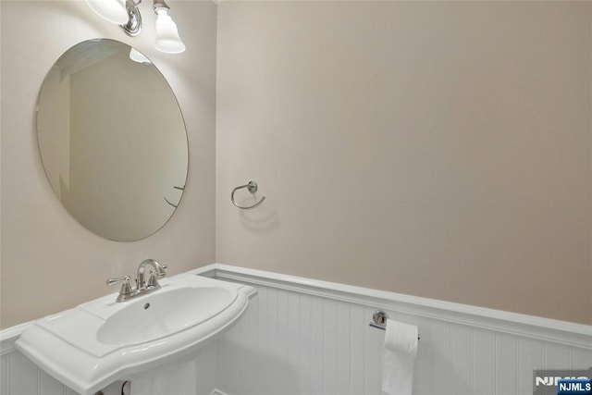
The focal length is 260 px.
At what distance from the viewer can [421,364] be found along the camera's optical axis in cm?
104

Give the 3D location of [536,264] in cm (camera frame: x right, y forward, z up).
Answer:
(82, 89, -23)

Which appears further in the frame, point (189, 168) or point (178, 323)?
point (189, 168)

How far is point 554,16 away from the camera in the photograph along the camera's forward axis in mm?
856

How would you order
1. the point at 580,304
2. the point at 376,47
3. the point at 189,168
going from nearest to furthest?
the point at 580,304
the point at 376,47
the point at 189,168

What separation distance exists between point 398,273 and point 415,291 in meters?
0.09

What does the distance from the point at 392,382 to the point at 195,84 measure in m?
1.61

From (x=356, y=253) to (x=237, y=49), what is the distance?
4.03 ft

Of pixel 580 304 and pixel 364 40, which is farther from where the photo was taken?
pixel 364 40

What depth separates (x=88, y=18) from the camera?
95 cm

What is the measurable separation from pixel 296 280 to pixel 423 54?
110cm

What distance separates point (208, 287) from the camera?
3.67ft

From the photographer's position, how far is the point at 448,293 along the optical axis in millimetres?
1005

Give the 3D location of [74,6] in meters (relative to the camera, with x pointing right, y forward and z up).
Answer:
(-0.76, 0.91, 0.66)

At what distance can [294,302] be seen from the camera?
127cm

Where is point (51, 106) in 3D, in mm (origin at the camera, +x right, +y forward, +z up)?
(-809, 867, 300)

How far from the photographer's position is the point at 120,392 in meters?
0.85

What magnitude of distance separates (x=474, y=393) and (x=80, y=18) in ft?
6.40

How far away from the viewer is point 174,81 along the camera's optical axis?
1.26m

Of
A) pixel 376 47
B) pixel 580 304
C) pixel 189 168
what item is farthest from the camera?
pixel 189 168

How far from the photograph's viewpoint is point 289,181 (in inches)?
50.3

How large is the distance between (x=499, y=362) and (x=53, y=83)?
1.81 meters

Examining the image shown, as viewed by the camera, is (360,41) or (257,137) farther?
(257,137)
